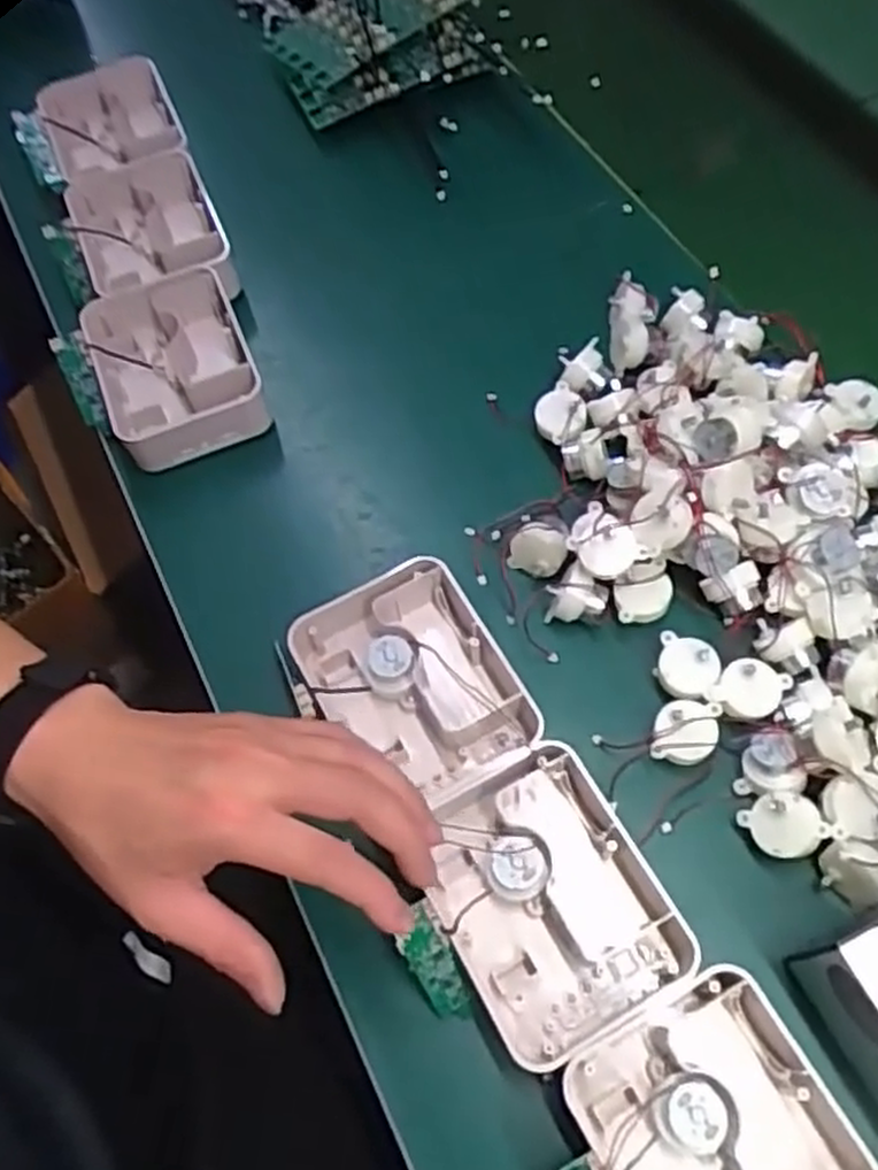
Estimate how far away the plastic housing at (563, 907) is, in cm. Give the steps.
Opposite edges: (471, 786), (619, 1020)
Real size ~ 13.6 cm
Apparent size = sqrt((619 - 471)**2 + (1020 - 786)**2) = 277 px
Focal length ~ 890 px
Distance = focal length * real size / apparent size = 890 * 13.6 / 277 = 43.7 cm
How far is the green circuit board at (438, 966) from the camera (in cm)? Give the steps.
Opposite edges: (414, 910), (471, 1010)
Real size ~ 5.5 cm
Apparent size = sqrt((471 - 414)**2 + (1010 - 910)**2) = 115 px
Distance = focal length * real size / apparent size = 890 * 5.5 / 115 = 42.6 cm
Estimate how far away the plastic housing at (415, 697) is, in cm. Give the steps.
Opposite edges: (334, 599), (460, 793)
Real size ~ 12.8 cm
Apparent size = sqrt((460 - 334)**2 + (793 - 599)**2) = 231 px
Distance = focal length * real size / apparent size = 890 * 12.8 / 231 = 49.3 cm
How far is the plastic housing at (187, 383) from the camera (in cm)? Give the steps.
Opposite edges: (147, 288), (202, 458)
Real size ~ 12.1 cm
Apparent size = sqrt((202 - 147)**2 + (458 - 288)**2) = 179 px
Distance = focal length * real size / apparent size = 890 * 12.1 / 179 = 60.2 cm
